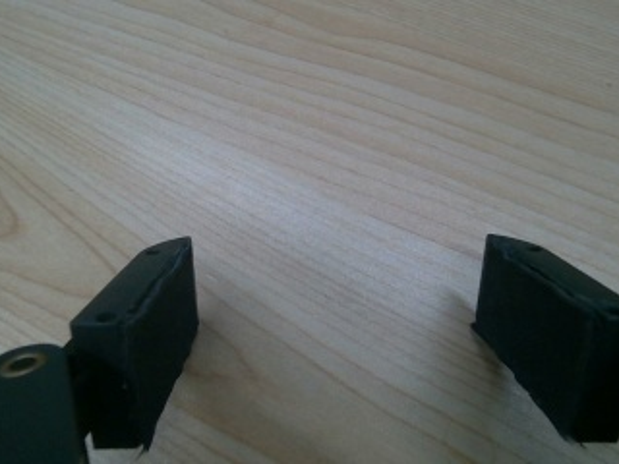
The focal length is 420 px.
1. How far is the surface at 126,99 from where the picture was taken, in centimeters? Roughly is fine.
14 centimeters from the camera.
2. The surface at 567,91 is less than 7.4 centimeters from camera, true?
No
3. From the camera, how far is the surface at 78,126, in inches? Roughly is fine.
Estimated at 5 inches.
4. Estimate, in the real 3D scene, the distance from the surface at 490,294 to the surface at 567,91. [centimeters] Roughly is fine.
It's about 10 centimeters.
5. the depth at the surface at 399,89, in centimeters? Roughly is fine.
I'd say 15 centimeters.
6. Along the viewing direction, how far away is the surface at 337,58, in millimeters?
Approximately 154 millimeters.
